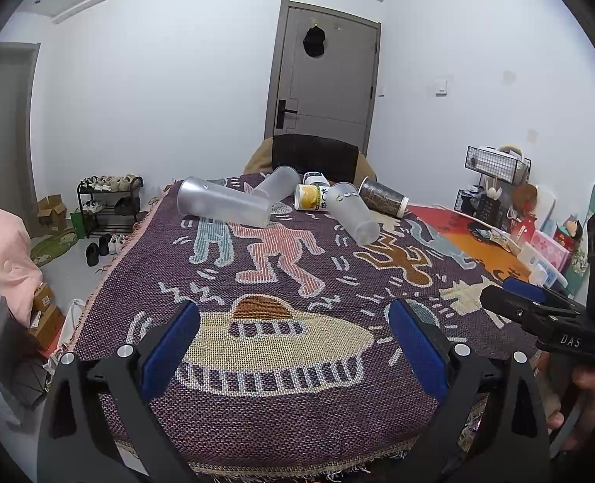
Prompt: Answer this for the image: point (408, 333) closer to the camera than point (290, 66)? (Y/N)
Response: Y

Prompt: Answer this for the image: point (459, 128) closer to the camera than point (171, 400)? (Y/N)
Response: N

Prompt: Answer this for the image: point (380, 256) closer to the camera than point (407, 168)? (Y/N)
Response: Y

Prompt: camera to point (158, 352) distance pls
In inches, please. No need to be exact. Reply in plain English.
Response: Point (158, 352) sits about 3 inches away.

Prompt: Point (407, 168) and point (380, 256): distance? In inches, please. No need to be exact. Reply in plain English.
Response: Close to 49 inches.

